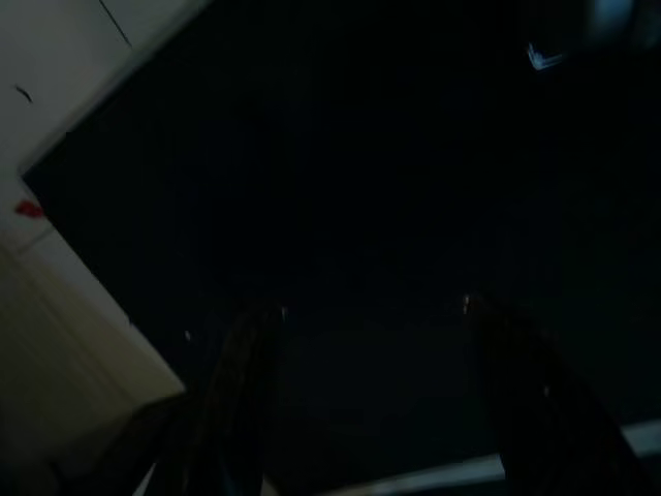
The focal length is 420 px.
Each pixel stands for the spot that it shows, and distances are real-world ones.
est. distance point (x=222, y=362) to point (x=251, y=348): 0.6 cm
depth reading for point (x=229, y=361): 7.4 cm
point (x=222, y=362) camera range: 7.3 cm
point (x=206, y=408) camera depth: 6.5 cm
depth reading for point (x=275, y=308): 9.1 cm
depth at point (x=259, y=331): 8.2 cm
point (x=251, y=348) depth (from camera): 7.8 cm
